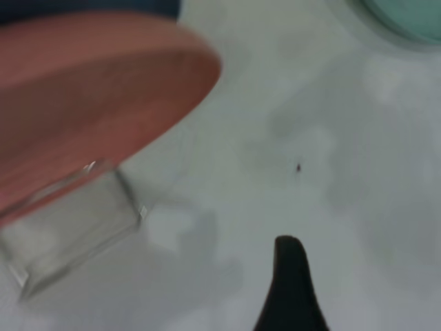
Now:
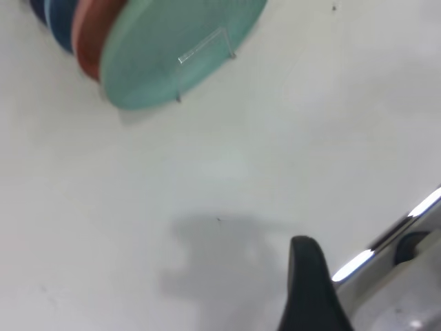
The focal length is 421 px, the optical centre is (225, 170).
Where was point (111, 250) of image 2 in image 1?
out of view
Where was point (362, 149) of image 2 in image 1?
out of view
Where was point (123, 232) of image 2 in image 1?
out of view
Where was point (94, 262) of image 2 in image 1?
out of view
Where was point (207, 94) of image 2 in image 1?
[87, 261]
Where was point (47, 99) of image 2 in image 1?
out of view
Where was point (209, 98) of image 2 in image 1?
[88, 268]
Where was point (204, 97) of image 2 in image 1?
[79, 266]
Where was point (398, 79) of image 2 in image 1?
[361, 278]
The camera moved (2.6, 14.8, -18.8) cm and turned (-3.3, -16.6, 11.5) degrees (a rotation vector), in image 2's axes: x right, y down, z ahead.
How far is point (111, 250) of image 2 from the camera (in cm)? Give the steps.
Match in image 1: out of view, so can't triangulate
Depth ≈ 49.3 cm
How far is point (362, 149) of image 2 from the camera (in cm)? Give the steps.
Match in image 1: out of view, so can't triangulate
Depth ≈ 50.6 cm
